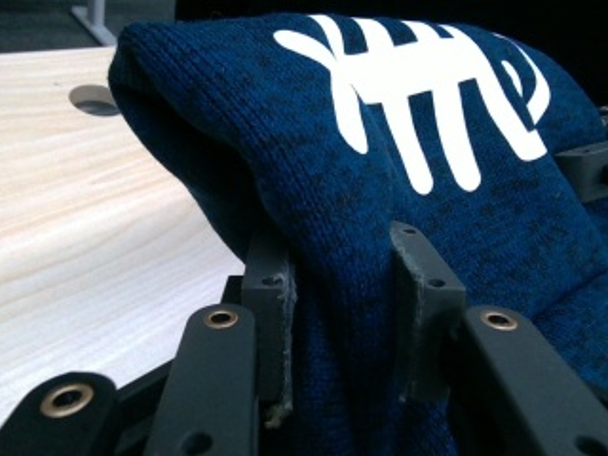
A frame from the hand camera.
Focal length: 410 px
camera-to-point (192, 170) distance: 0.10 m.
3D dist point (192, 170) to point (297, 90): 0.03 m.
point (565, 392) camera range: 0.05 m.
point (194, 240)-point (297, 90) closer to camera: Point (297, 90).
camera range to point (426, 360): 0.08 m.
